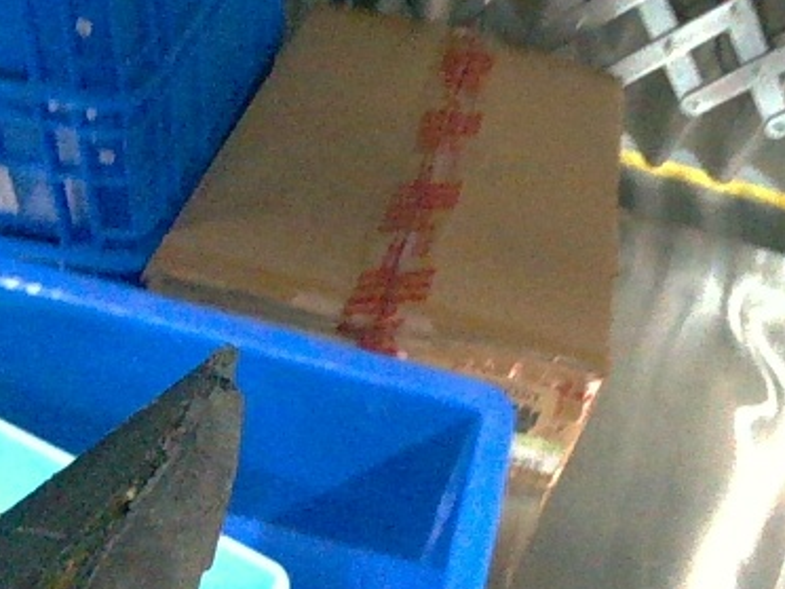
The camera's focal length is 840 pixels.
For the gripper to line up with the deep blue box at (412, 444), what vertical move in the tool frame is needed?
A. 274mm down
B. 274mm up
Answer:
A.
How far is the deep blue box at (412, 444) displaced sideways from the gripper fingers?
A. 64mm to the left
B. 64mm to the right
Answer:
A.
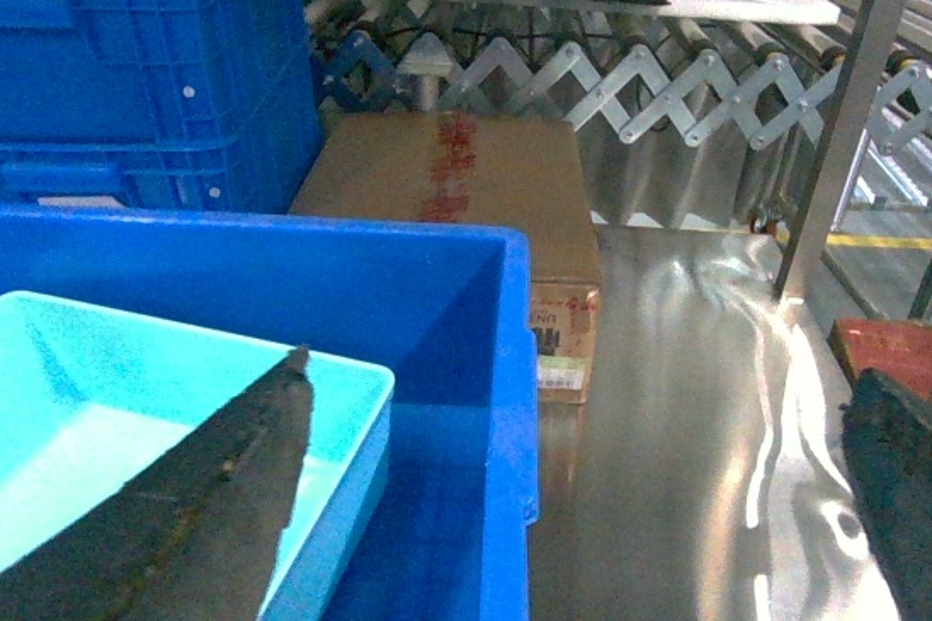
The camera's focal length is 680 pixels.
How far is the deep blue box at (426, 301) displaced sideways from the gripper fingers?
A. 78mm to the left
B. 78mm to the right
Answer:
A.
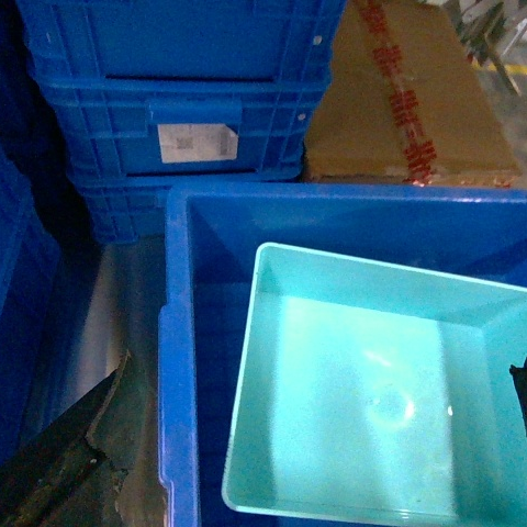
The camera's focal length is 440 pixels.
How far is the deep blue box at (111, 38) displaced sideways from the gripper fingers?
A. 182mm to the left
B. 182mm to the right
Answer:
A.
